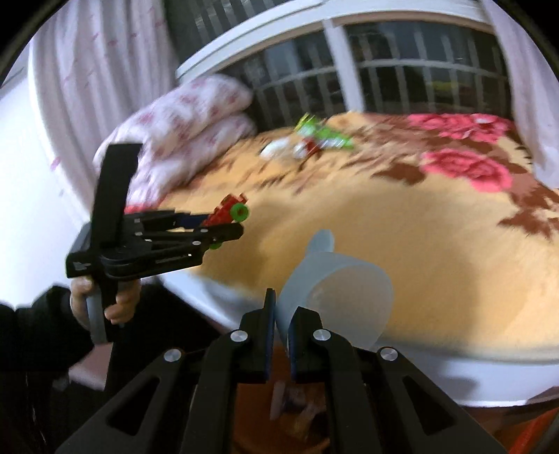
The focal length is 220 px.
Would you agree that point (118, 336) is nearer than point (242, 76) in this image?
Yes

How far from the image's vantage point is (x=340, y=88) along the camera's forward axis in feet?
2.239

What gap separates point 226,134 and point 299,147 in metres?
0.385

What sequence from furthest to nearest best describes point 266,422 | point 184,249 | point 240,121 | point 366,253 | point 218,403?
point 240,121, point 266,422, point 366,253, point 184,249, point 218,403

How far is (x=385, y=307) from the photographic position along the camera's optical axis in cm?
11.1

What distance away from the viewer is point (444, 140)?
37.7 centimetres

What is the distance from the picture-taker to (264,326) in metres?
0.090

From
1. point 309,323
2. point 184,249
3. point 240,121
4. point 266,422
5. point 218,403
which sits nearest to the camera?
point 218,403

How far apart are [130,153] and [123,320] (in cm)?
16.5

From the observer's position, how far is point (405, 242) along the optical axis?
7.38 inches

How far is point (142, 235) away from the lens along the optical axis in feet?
0.522

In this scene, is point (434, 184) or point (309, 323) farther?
point (434, 184)

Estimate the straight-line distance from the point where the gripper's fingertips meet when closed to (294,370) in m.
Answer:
0.062

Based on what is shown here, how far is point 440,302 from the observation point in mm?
130

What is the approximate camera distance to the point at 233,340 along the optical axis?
0.076 metres

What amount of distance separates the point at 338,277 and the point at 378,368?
4.8 centimetres

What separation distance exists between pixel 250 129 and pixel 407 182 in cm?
72.5

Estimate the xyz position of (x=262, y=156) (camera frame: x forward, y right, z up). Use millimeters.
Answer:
(545, -52, 231)

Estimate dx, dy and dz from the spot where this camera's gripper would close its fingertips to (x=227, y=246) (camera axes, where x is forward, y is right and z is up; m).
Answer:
(0.156, -0.075, 0.031)

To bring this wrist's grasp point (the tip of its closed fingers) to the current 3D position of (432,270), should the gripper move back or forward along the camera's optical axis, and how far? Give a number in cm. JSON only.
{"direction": "forward", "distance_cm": 2.2}

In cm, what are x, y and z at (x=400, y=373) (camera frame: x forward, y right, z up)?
(5.6, 4.1, -4.6)

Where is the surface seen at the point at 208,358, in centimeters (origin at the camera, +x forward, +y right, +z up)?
(6.5, -2.6, -4.1)

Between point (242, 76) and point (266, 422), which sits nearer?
point (266, 422)

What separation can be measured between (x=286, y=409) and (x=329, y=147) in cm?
65.7

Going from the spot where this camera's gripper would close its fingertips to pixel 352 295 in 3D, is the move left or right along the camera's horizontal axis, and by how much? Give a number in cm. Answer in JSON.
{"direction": "right", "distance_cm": 3.5}

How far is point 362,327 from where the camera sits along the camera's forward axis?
112 mm

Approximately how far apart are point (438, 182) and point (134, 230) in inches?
16.52
